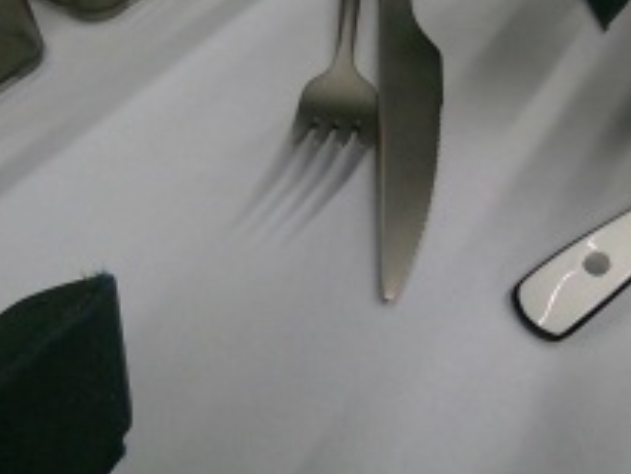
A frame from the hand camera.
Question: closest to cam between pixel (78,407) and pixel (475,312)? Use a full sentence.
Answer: Comparing pixel (78,407) with pixel (475,312), the nearer to the camera is pixel (78,407).

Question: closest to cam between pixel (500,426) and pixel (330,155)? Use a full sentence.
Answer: Comparing pixel (500,426) with pixel (330,155), the nearer to the camera is pixel (500,426).

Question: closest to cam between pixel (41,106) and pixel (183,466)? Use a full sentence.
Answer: Comparing pixel (41,106) with pixel (183,466), the nearer to the camera is pixel (183,466).

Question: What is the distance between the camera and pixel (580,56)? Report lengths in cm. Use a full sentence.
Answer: The distance between the lens and pixel (580,56) is 21.2 centimeters.

